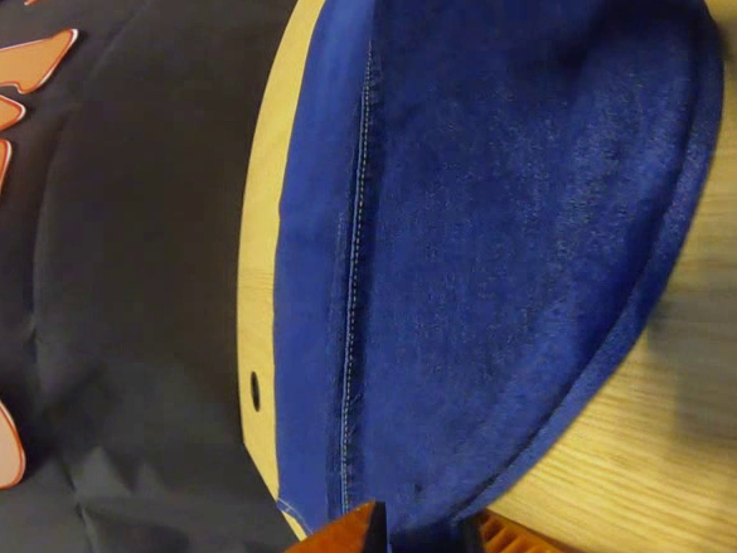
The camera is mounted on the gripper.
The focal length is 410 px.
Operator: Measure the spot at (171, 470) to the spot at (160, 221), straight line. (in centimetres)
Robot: It's about 37.5cm.
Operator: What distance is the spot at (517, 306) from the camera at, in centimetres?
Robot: That's 9.5cm.
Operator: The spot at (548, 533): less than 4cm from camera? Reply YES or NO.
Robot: NO
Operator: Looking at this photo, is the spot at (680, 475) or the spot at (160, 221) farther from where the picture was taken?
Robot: That would be the spot at (160, 221).
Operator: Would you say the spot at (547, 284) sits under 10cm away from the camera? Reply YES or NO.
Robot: YES
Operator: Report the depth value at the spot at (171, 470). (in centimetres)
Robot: It's roughly 44.8cm from the lens.
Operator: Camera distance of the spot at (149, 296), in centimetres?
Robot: The depth is 46.7cm.
